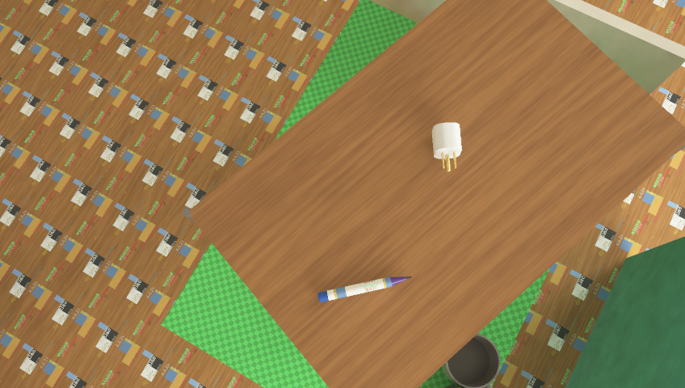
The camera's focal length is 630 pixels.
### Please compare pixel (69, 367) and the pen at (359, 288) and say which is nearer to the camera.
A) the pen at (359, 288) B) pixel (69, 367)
A

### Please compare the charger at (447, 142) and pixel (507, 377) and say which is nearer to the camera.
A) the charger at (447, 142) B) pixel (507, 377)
A

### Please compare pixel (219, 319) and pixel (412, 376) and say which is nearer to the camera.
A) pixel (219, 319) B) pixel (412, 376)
B

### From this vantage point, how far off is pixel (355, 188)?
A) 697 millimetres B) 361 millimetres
A

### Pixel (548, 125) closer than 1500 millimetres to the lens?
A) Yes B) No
A

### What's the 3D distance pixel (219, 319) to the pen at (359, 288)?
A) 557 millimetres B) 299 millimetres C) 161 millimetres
A

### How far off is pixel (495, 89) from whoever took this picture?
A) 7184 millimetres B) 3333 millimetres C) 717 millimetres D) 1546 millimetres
C

